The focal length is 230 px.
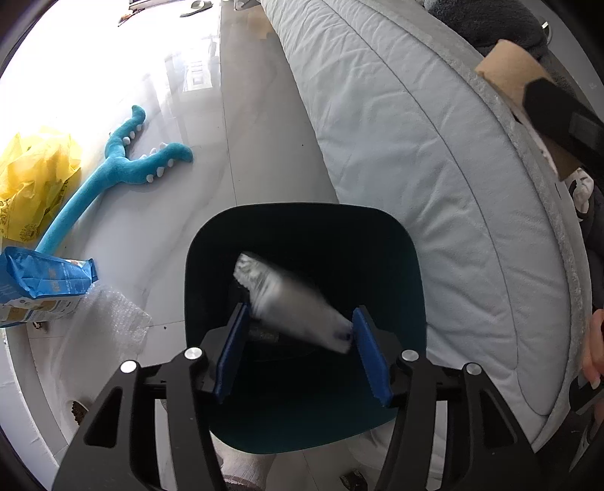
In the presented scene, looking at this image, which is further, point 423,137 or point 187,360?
point 423,137

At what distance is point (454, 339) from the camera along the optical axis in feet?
0.553

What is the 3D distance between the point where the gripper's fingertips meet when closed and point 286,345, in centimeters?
32.1

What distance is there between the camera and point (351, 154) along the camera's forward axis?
0.270 meters

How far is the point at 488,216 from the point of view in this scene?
0.446 feet

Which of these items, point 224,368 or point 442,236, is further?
point 442,236

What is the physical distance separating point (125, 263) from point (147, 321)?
131 mm

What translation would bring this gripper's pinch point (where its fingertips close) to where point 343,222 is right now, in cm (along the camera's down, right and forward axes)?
(-6.1, 4.1, 8.6)

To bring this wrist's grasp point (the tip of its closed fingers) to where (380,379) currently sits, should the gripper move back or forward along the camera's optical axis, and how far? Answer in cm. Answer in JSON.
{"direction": "back", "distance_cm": 5.9}

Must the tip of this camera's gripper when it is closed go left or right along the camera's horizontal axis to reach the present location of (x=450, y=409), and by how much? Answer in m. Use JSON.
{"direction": "right", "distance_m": 0.055}

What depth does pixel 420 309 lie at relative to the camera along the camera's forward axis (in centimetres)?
21.4

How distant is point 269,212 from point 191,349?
0.137 meters

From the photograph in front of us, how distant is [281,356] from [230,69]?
0.838 meters

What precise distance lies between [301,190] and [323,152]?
0.187m

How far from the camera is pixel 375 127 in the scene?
218mm

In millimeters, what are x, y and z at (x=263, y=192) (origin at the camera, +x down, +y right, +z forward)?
(-129, -82, 498)

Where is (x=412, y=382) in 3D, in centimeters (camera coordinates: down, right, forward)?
(4.3, 3.7, 6.1)

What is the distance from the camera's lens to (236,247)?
0.195 meters

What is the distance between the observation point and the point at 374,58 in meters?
0.187

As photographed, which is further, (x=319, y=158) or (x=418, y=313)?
(x=319, y=158)

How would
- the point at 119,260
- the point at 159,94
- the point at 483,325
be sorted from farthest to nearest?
the point at 159,94, the point at 119,260, the point at 483,325

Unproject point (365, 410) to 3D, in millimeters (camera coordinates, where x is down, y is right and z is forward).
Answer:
(172, 69, 199)

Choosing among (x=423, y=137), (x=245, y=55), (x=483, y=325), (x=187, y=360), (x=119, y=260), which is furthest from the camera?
(x=245, y=55)

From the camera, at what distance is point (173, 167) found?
1.500 ft

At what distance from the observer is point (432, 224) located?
18.7cm

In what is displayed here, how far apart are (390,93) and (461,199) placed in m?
0.129

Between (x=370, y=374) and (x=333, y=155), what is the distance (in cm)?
29.4
